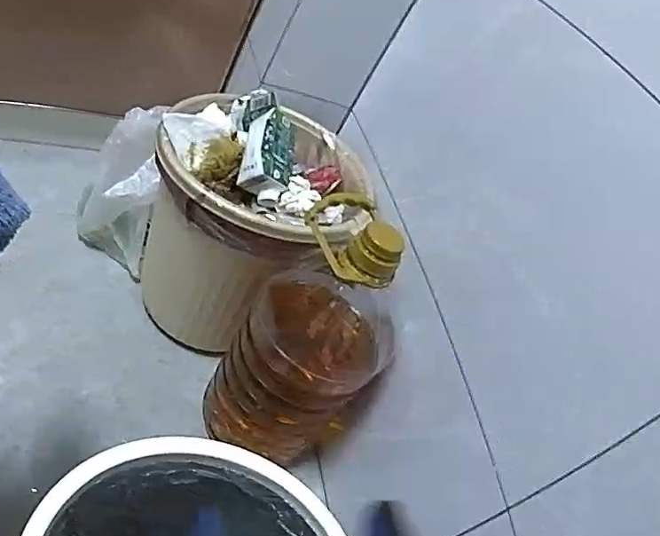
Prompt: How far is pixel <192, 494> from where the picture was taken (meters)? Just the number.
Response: 0.393

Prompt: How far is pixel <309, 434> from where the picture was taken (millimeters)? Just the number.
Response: 615

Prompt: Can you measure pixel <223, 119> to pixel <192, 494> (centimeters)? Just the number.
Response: 44.4

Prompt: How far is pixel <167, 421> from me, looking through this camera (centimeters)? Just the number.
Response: 65.3

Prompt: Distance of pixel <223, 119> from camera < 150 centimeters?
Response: Yes.

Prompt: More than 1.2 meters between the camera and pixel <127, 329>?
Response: No.

